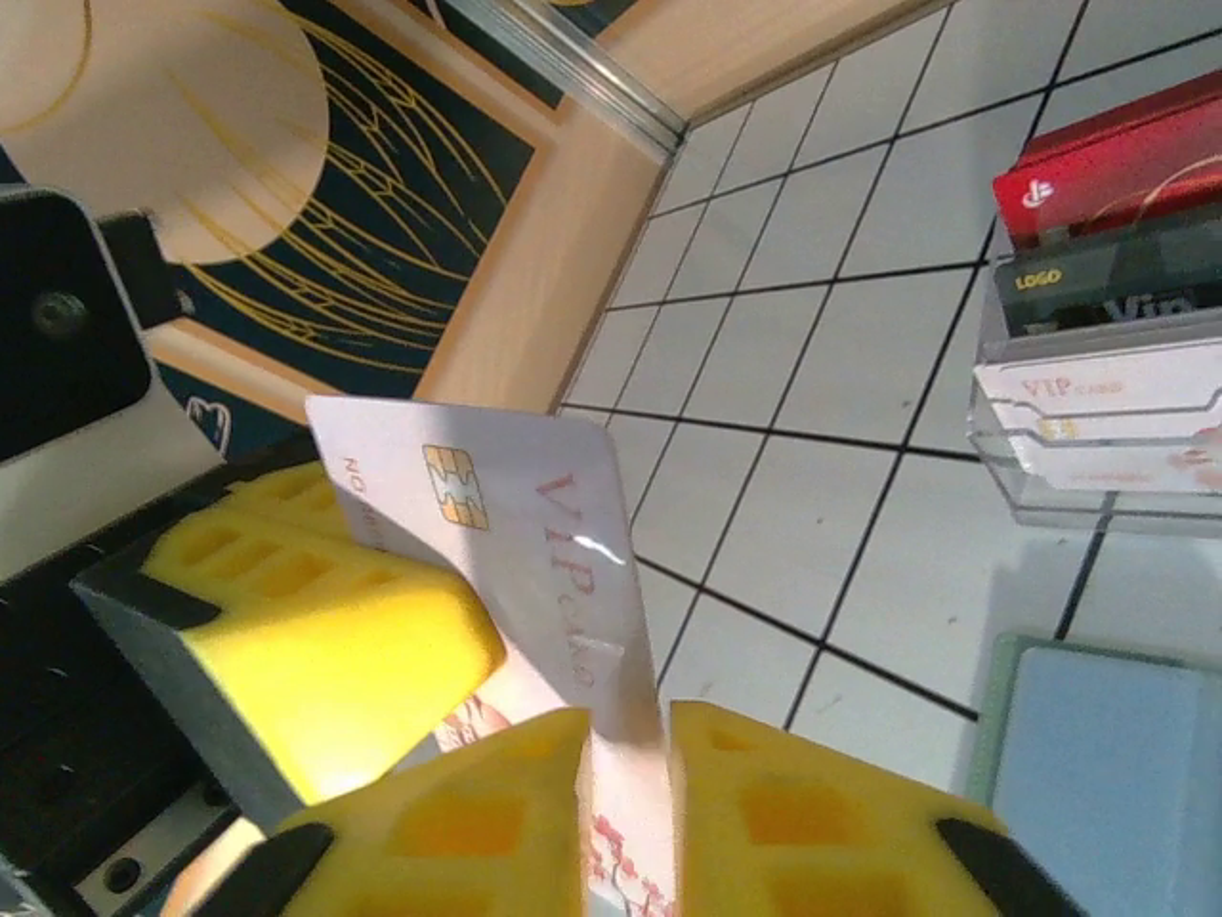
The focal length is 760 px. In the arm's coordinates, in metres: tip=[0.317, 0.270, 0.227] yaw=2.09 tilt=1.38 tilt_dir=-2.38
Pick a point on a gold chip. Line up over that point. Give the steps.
Gold chip: pixel (457, 488)
Where the gripper would land: (629, 745)
Offset right in the image ≈ 0.003 m
Offset up in the image ≈ 0.024 m
Image right, in the arm's axes = (cos(yaw), sin(yaw)) = (cos(2.09), sin(2.09)) = (-0.496, 0.868)
Image up, in the arm's axes = (-sin(yaw), cos(yaw)) = (-0.868, -0.496)
Move = offset right × image right + offset up × image up = 0.003 × (-0.496, 0.868) + 0.024 × (-0.868, -0.496) = (-0.022, -0.009) m
Target = tip + move = (0.317, 0.270) + (-0.022, -0.009) = (0.295, 0.261) m
Length of the move = √((-0.022)² + (-0.009)²) = 0.024 m
Lined up before moving (within 0.02 m)? 0.024 ≥ 0.02, so no
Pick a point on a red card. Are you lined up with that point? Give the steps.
Red card: pixel (1117, 163)
Where the gripper would land: (629, 745)
Offset right in the image ≈ 0.094 m
Offset up in the image ≈ 0.199 m
Image right, in the arm's axes = (cos(yaw), sin(yaw)) = (cos(2.09), sin(2.09)) = (-0.496, 0.868)
Image up, in the arm's axes = (-sin(yaw), cos(yaw)) = (-0.868, -0.496)
Move = offset right × image right + offset up × image up = 0.094 × (-0.496, 0.868) + 0.199 × (-0.868, -0.496) = (-0.219, -0.017) m
Target = tip + move = (0.317, 0.270) + (-0.219, -0.017) = (0.098, 0.253) m
Length of the move = √((-0.219)² + (-0.017)²) = 0.220 m
Lined up (within 0.02 m)? 0.220 ≥ 0.02, so no
